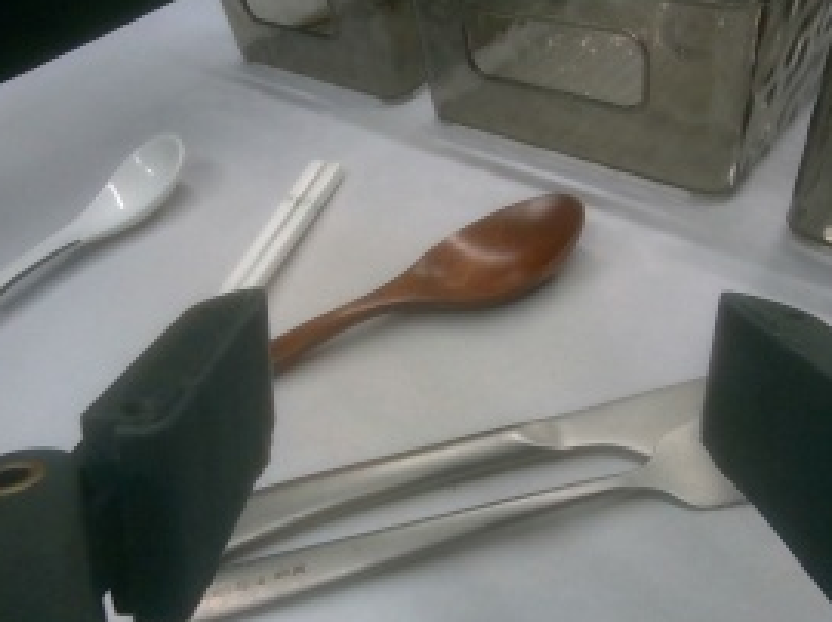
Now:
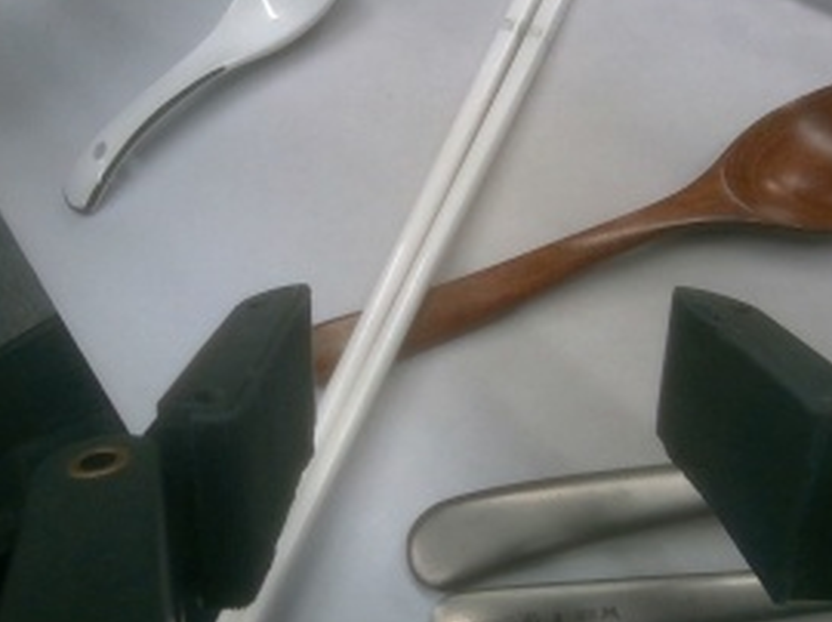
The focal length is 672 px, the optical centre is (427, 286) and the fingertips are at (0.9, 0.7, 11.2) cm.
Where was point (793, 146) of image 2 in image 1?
[463, 251]
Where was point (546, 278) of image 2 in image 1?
[297, 351]
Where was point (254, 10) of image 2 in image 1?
[108, 204]
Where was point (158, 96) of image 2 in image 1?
[25, 262]
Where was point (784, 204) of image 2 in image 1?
[456, 289]
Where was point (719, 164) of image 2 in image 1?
[415, 266]
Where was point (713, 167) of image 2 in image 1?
[410, 268]
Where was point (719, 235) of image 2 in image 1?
[414, 315]
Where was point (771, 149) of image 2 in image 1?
[451, 254]
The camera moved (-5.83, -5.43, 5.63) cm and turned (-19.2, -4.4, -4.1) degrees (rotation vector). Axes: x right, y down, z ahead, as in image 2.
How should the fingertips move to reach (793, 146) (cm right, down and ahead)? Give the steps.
Same point in image 1: (463, 251)
Lens distortion: small
With the camera's turn undone = (463, 251) rotated by (19.2, 4.4, 4.1) degrees = (532, 16)
Shift in x = 532 - 793 = -261 px
Pixels from centre = 532 - 427 = 105 px
Depth = (focal length × move right - pixels from centre × move ahead) / shift = (672 × (-5.83) - 105 × 5.63) / (-261) = (-3917.76 - 591.15) / (-261) = -4508.91 / (-261) = 17.3 cm
Right of the camera = (x - centre x) × depth / focal length = (793 - 427) × 17.3 / 672 = 9.4 cm
Down from the camera = (y - centre y) × depth / focal length = (146 - 286) × 17.3 / 672 = -3.6 cm
From the fingertips = (right, down, depth) - fingertips = (9.4, -3.6, 17.3) - (0.9, 0.7, 11.2) = (8.5, -4.3, 6.1) cm
Would closing now pinch that exact spot? no
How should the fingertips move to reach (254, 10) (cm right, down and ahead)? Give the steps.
Same point in image 1: (108, 204)
Lens distortion: small
With the camera's turn undone = (108, 204) rotated by (19.2, 4.4, 4.1) degrees = (154, -60)
Shift in x = 154 - 254 = -100 px
Pixels from centre = 154 - 427 = -273 px
Depth = (focal length × move right - pixels from centre × move ahead) / shift = (672 × (-5.83) - (-273) × 5.63) / (-100) = (-3917.76 - (-1536.99)) / (-100) = -2380.77 / (-100) = 23.8 cm
Right of the camera = (x - centre x) × depth / focal length = (254 - 427) × 23.8 / 672 = -6.1 cm
Down from the camera = (y - centre y) × depth / focal length = (10 - 286) × 23.8 / 672 = -9.8 cm
From the fingertips = (right, down, depth) - fingertips = (-6.1, -9.8, 23.8) - (0.9, 0.7, 11.2) = (-7.0, -10.5, 12.6) cm
Would closing now pinch that exact spot? no
